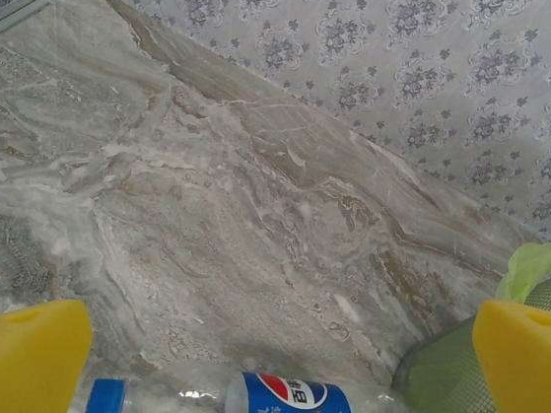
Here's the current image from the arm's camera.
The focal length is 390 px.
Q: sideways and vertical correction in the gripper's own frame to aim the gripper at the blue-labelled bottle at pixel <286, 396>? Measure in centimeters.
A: 0.5 to the right, 17.2 down
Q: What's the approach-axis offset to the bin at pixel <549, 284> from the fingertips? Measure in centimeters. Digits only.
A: 12.1
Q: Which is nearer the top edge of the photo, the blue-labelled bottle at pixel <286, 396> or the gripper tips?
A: the gripper tips
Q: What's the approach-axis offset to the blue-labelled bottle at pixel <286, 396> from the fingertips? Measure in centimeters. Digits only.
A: 10.0
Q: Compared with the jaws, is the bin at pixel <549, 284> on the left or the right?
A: right
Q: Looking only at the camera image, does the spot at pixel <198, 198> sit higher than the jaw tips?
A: yes
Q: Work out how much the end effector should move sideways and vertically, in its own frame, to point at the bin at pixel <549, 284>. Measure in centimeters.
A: 16.9 to the right, 9.2 down
